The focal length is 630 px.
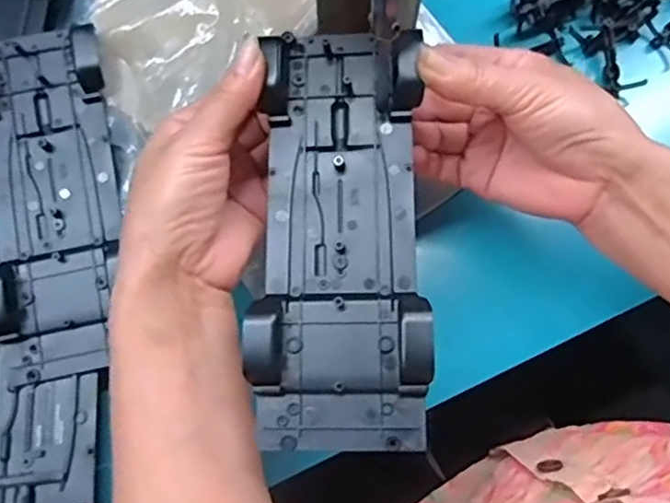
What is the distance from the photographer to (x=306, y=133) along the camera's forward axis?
30.2 cm

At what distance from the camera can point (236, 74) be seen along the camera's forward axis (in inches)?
11.13

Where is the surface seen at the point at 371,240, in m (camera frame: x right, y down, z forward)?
(0.017, -0.005, 0.289)

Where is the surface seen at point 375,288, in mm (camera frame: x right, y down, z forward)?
(18, 17, 284)

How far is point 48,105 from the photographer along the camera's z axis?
360mm

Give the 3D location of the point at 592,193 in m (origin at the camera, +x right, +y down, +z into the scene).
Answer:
(0.121, -0.028, 0.296)

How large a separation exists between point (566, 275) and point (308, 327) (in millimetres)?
185

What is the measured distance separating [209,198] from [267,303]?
0.174 feet

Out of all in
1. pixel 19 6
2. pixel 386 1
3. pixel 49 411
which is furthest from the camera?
pixel 19 6

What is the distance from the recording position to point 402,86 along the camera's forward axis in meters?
0.29

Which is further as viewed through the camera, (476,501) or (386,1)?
(476,501)

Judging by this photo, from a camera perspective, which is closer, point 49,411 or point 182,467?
point 182,467

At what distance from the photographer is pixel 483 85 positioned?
0.28 meters

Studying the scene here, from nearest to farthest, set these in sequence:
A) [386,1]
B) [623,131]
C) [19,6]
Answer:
[386,1]
[623,131]
[19,6]

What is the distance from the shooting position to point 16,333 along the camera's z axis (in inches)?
13.06

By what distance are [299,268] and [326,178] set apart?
4.5cm

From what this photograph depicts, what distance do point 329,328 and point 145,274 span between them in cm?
8.2

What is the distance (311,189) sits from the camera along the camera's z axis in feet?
0.97

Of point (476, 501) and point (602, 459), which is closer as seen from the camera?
point (602, 459)

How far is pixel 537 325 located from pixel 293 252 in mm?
165

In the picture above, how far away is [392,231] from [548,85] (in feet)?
0.32

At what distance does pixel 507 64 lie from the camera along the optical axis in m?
0.30

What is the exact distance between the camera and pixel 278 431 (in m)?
0.27
